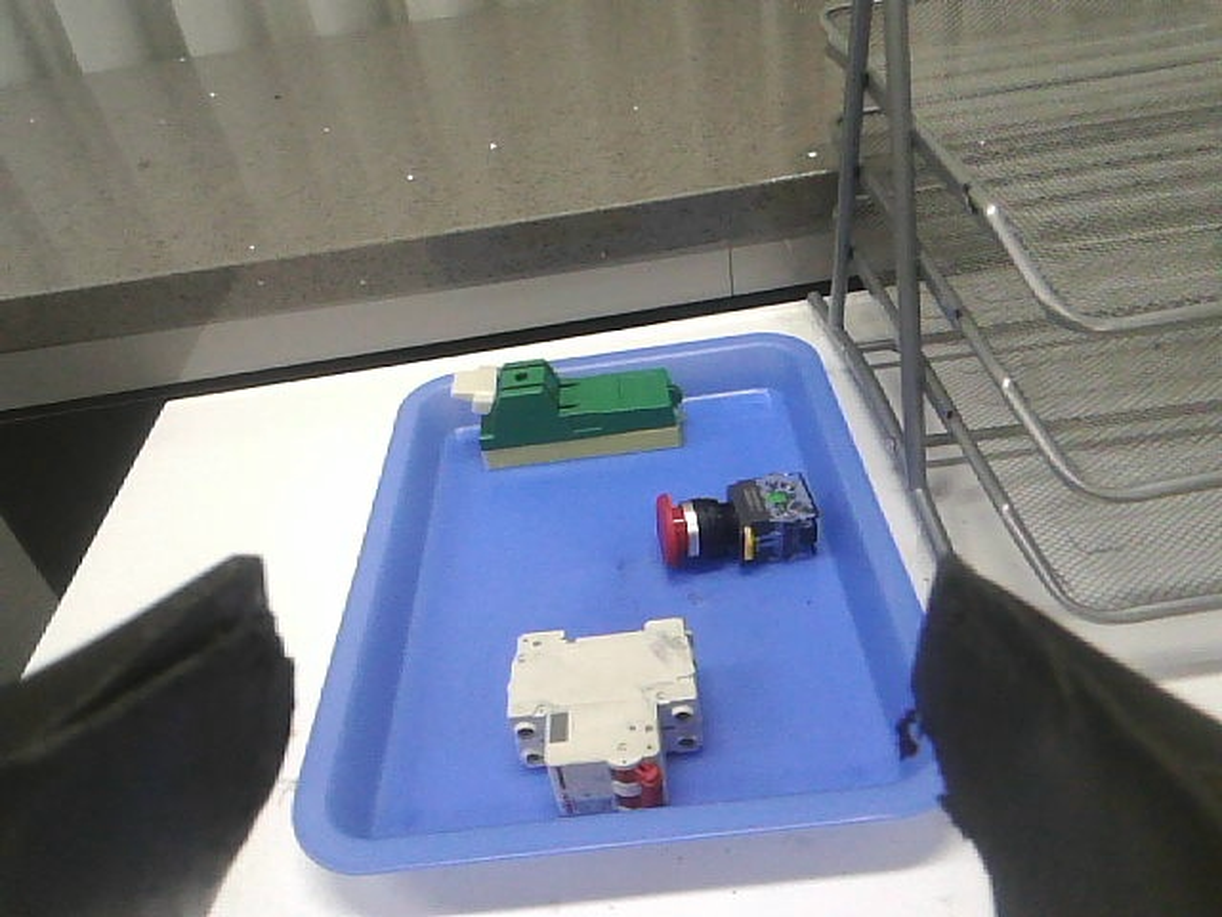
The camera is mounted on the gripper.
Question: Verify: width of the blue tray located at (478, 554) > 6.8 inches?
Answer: yes

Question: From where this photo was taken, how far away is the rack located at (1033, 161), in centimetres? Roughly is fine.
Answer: ~44 centimetres

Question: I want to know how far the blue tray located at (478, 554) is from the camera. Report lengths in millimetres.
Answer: ~499 millimetres

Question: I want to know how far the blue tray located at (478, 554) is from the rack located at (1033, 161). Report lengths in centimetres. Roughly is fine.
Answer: ~34 centimetres

